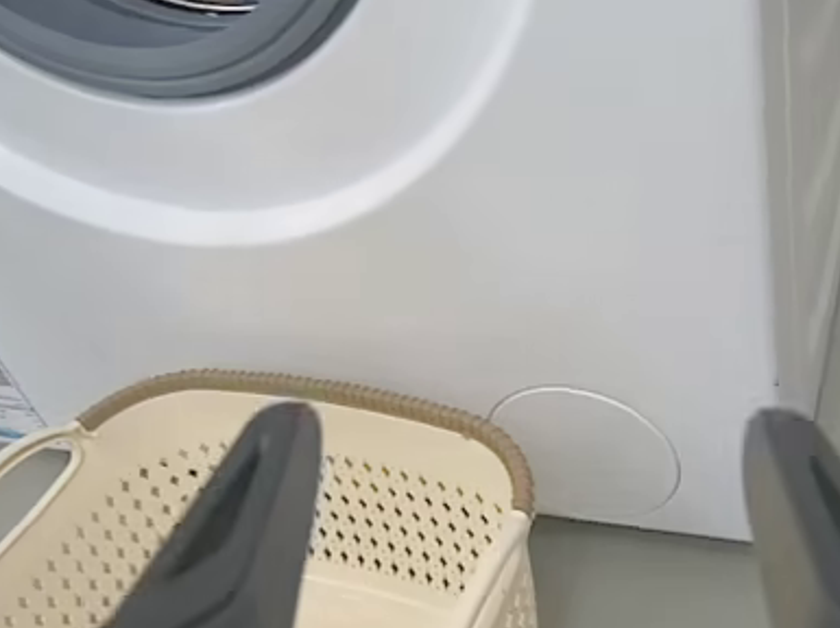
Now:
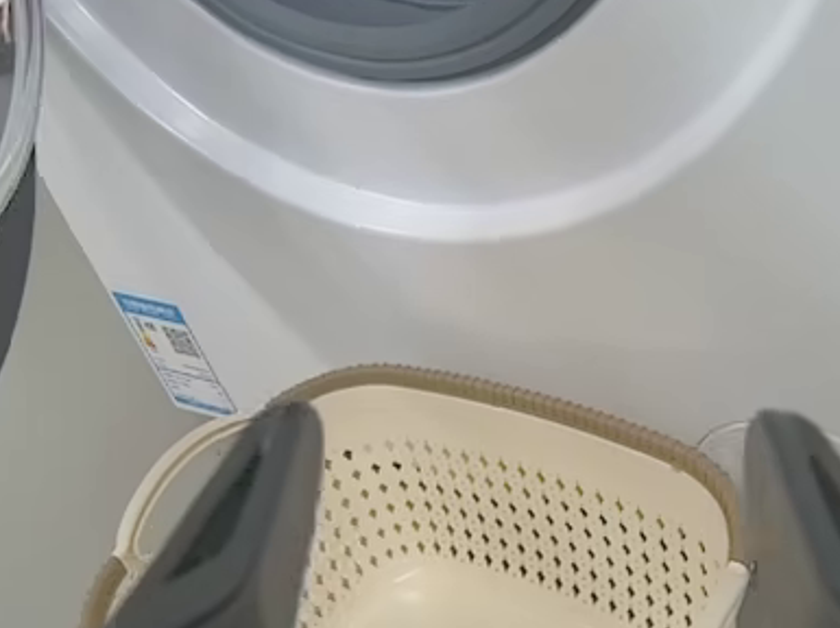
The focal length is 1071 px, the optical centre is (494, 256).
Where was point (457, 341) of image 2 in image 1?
[256, 344]
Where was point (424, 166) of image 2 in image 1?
[208, 179]
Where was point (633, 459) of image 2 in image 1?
[424, 436]
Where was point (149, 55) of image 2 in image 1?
out of view
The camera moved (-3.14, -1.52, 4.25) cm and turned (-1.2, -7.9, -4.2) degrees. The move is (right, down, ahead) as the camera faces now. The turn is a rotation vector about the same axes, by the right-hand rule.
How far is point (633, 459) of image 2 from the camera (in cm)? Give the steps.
Match in image 1: (424, 436)
Lens distortion: small
Without the rotation = (424, 436) rotated by (1.2, 7.9, 4.2) degrees = (560, 413)
Parallax in x = 560 - 633 = -73 px
Pixels from centre = 560 - 494 = 66 px
Depth = (focal length * move right - pixels from centre * move ahead) / parallax = (1071 * (-3.14) - 66 * 4.25) / (-73) = (-3362.94 - 280.5) / (-73) = -3643.44 / (-73) = 49.9 cm
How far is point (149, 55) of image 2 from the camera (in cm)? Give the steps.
Match in image 1: out of view, so can't triangulate
Estimated depth: about 56.2 cm
